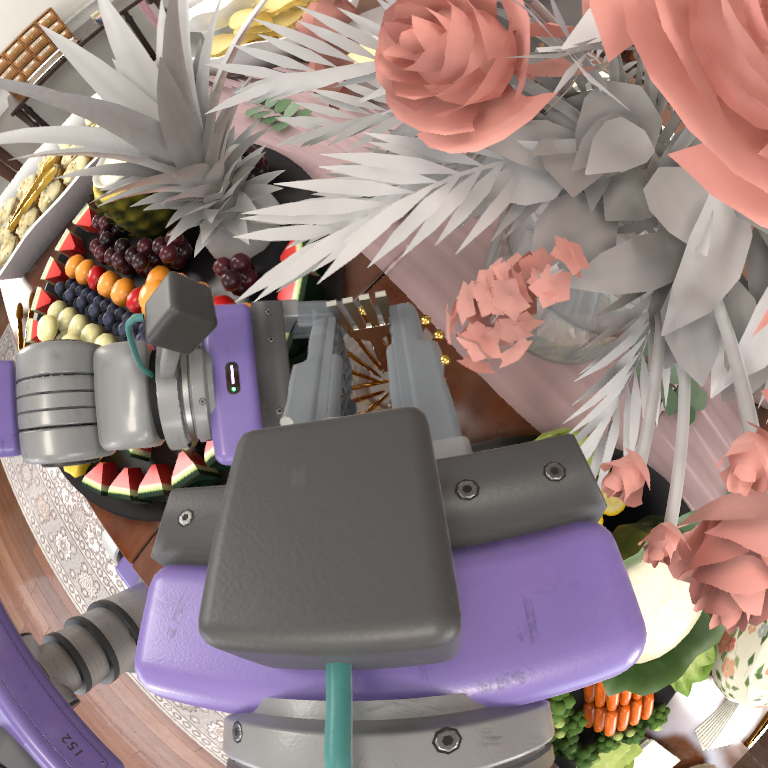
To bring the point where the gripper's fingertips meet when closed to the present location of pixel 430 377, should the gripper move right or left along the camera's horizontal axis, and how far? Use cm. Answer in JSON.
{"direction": "right", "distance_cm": 2.0}

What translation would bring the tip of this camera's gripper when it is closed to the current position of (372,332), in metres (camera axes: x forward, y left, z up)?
(0.017, -0.001, 0.005)

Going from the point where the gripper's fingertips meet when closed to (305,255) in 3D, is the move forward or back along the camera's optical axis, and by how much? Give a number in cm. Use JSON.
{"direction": "back", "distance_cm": 3.6}

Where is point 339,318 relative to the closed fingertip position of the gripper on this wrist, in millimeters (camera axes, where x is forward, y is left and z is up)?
(-10, 12, 7)

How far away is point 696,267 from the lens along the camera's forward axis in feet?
0.261

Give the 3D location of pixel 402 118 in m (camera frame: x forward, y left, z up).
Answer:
(0.086, -0.005, 0.074)

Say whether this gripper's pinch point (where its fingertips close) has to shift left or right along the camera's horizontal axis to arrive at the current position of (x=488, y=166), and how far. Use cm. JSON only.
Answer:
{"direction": "right", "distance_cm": 4.3}

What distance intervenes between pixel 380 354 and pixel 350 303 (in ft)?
0.304

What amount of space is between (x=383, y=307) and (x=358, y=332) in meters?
0.031

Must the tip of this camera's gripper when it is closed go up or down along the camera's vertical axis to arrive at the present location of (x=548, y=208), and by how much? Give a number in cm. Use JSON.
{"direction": "up", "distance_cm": 5.1}

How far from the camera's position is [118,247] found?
1.077ft

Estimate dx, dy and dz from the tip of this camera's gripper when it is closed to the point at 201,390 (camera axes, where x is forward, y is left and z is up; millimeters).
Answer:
(29, 92, -23)

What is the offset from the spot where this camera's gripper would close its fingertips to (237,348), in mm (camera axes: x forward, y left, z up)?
(48, 78, 1)

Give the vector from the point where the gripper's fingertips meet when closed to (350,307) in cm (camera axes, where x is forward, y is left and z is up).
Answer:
(-2.0, 0.6, 0.9)

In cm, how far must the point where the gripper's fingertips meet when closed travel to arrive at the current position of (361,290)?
19.6

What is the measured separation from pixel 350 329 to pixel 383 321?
0.050 ft

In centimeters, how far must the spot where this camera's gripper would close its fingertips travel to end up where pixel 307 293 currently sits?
17.2

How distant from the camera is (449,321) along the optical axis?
200mm

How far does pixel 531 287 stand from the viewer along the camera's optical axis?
0.353 ft

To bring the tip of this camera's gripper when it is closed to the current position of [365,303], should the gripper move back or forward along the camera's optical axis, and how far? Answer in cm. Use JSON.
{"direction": "back", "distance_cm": 2.2}
